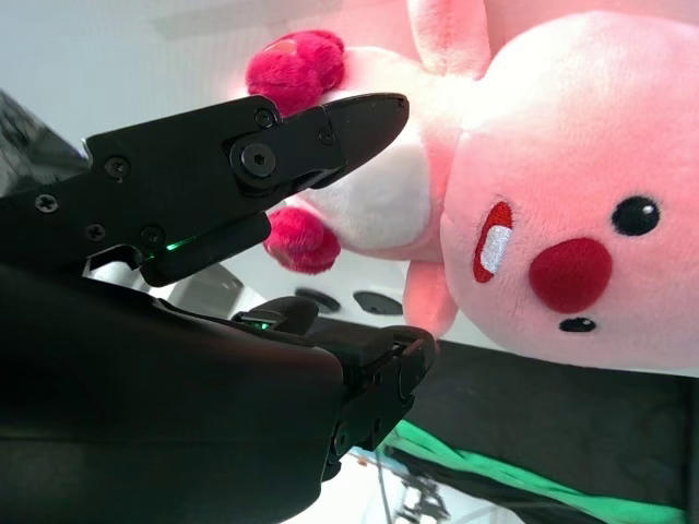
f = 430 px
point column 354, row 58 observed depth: 158 millimeters
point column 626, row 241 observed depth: 127 millimeters
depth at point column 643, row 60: 116 millimeters
